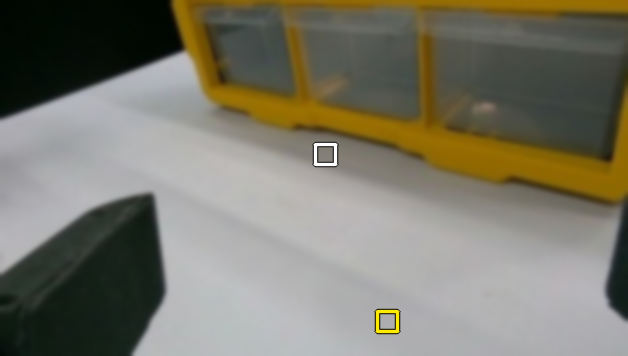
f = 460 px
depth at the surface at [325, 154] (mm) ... 359
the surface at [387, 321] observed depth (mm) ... 210
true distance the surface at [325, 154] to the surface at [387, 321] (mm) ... 173
